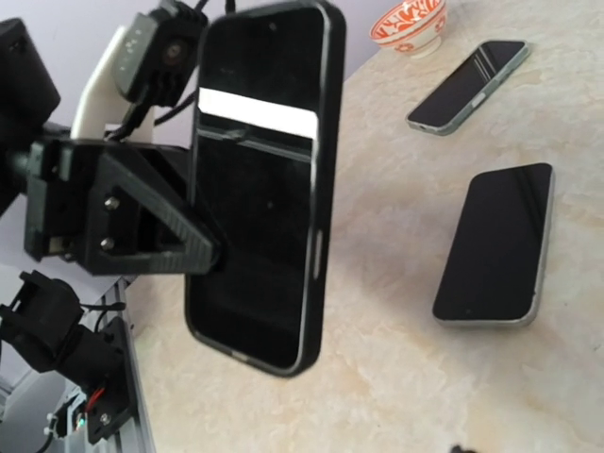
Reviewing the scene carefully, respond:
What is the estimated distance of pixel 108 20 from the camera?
0.609 meters

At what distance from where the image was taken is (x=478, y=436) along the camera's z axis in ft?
0.821

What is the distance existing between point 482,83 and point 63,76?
21.08 inches

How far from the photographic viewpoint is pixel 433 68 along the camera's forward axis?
585 mm

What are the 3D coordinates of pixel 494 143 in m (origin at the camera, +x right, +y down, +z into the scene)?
(0.178, -0.075, 0.414)

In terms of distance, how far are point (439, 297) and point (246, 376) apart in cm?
18.2

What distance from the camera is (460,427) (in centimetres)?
26.1

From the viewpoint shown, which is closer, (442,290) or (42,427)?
(442,290)

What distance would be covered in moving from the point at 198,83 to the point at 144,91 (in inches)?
1.50

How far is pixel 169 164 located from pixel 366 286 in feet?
0.692

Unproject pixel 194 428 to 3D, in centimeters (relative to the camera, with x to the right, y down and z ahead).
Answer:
(-9.0, 17.7, 39.7)

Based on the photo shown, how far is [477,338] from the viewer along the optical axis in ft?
0.967

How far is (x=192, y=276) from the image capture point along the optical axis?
0.219 meters

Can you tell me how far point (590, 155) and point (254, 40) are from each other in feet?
0.932

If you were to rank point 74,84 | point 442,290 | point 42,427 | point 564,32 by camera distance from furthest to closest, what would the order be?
1. point 74,84
2. point 42,427
3. point 564,32
4. point 442,290

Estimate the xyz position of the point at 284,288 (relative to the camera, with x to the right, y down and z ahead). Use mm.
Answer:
(-5, 24, 185)

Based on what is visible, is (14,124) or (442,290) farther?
(442,290)

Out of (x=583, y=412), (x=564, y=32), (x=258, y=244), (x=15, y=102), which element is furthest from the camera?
(x=564, y=32)

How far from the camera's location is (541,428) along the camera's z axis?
0.230m

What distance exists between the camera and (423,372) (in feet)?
0.994

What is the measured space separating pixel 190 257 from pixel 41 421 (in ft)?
1.749

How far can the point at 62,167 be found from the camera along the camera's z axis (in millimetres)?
214

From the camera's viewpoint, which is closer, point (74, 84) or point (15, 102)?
point (15, 102)
